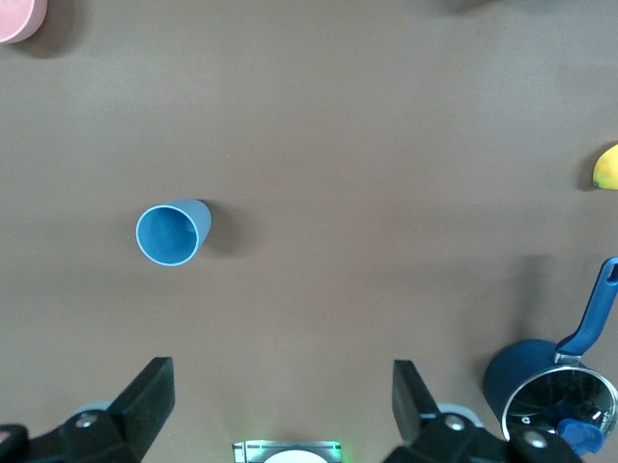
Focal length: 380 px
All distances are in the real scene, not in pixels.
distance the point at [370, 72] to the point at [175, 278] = 42.2 cm.
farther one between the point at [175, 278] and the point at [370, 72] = The point at [175, 278].
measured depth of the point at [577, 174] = 53.5 cm.
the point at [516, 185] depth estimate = 54.1 cm.
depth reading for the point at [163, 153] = 53.7 cm.
